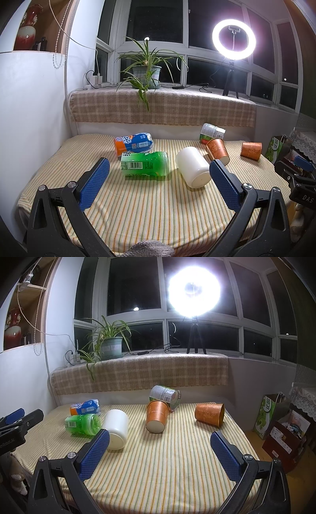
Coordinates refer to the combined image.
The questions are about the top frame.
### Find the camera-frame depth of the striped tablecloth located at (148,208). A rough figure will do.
roughly 215 millimetres

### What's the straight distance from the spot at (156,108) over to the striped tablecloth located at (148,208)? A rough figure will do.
roughly 364 millimetres

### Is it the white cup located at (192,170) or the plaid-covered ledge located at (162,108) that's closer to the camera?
the white cup

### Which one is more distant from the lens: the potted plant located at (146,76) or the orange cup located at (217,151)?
the potted plant

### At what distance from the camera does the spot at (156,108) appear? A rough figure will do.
roughly 486 millimetres

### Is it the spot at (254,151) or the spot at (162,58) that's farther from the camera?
the spot at (162,58)

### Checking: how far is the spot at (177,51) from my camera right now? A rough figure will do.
roughly 1055 millimetres

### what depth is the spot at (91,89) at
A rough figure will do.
roughly 591 millimetres

